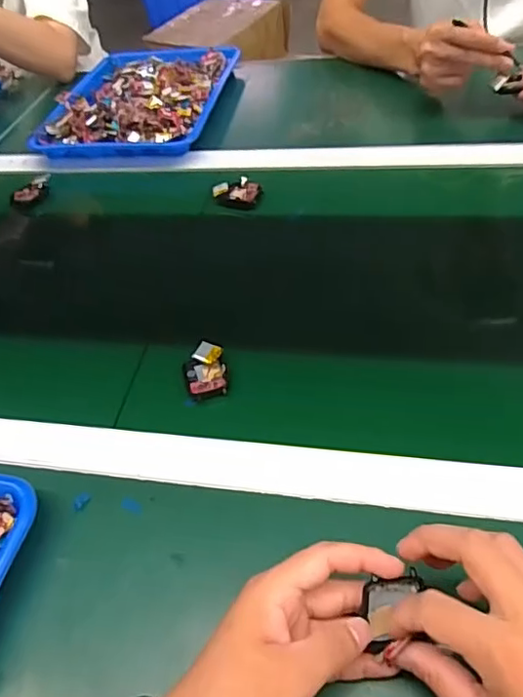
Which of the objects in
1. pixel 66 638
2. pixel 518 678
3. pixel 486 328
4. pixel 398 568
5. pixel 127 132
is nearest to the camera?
pixel 518 678

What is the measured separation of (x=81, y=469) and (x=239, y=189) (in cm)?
37.4

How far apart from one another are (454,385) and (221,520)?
1.064 ft

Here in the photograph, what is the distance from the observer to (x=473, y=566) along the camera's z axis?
0.931 ft

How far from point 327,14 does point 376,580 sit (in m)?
0.84

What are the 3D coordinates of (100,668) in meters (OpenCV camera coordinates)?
(-0.102, 0.204, 0.361)

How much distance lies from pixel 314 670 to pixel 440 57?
671mm

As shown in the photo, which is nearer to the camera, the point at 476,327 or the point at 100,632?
the point at 100,632

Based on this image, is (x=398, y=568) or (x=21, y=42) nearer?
(x=398, y=568)

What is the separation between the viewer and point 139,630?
0.37 m

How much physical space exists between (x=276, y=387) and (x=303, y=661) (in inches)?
14.60

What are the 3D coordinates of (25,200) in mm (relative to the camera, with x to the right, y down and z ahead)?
(-292, -184, 695)

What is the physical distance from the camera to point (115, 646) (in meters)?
0.37

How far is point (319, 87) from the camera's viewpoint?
33.23 inches

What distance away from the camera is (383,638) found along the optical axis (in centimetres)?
32.1

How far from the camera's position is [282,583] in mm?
307

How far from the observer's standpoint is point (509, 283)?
1021mm

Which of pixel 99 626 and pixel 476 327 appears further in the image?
pixel 476 327

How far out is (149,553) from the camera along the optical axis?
402mm

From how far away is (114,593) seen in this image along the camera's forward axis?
0.39 m

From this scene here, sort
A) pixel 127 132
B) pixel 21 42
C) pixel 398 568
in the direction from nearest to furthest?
1. pixel 398 568
2. pixel 127 132
3. pixel 21 42

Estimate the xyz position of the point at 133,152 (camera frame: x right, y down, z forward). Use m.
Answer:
(-0.170, -0.259, 0.741)

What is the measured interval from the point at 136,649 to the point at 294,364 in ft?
1.13
